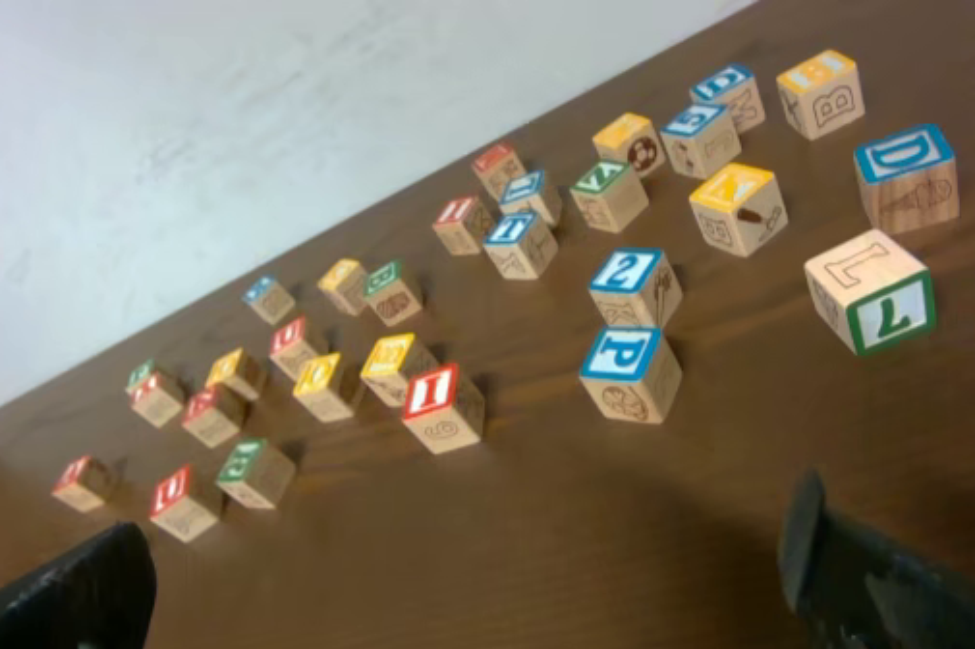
Operator: Suppose the right side of the image were blacked out. Would the yellow block at (x=829, y=64) be hidden?
[1] no
[2] yes
Robot: 2
Operator: If this photo were flipped top-to-bottom, on which side of centre would the cube at (x=734, y=201) be: left or right?
[1] right
[2] left
Robot: 1
